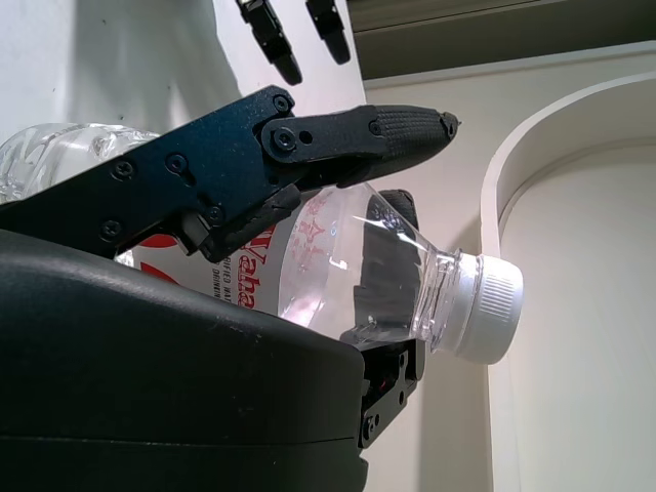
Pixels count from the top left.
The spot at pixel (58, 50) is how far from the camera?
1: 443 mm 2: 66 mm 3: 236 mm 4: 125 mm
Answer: 3
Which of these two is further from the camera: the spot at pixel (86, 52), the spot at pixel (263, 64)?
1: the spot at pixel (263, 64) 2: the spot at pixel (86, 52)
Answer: 1
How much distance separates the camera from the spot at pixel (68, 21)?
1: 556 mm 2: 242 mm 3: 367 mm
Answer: 2
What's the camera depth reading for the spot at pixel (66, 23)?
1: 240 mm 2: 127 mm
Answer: 1
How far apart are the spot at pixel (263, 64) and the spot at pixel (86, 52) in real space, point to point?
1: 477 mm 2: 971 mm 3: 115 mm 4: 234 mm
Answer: 4
